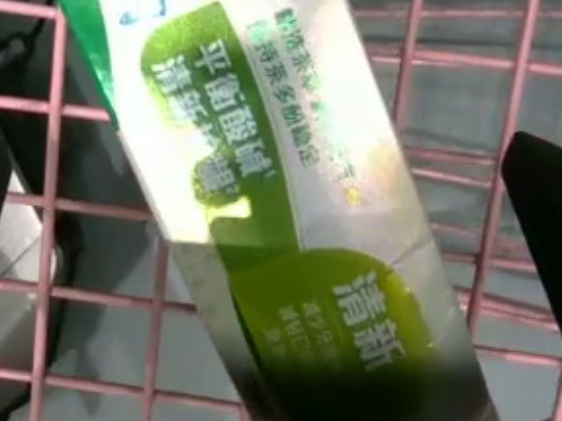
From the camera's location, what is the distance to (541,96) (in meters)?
0.741

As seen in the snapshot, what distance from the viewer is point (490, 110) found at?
74.7cm

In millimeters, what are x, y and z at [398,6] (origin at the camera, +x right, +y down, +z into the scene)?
(126, -222, 711)

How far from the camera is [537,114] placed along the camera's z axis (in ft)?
2.447

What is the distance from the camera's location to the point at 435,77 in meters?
0.744

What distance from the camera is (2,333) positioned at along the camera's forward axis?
55.2 centimetres

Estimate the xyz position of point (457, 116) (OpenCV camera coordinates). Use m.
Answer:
(0.195, -0.106, 0.748)

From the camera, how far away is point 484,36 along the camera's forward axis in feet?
2.389

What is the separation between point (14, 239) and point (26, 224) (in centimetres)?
1.7

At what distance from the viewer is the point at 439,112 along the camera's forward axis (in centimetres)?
74.9

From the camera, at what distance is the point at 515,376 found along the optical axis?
80.4cm

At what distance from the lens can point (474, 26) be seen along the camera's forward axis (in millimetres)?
726

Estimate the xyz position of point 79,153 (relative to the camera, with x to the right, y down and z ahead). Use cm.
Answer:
(-23.0, -6.3, 70.2)
